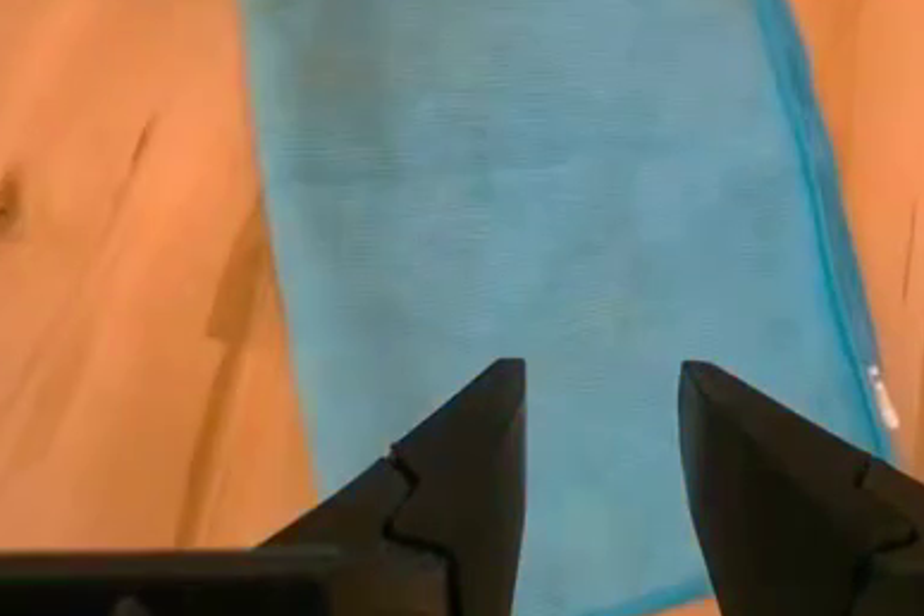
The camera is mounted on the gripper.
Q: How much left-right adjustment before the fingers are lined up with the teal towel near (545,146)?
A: Approximately 0.7 cm to the left.
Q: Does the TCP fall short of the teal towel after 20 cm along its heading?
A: No.
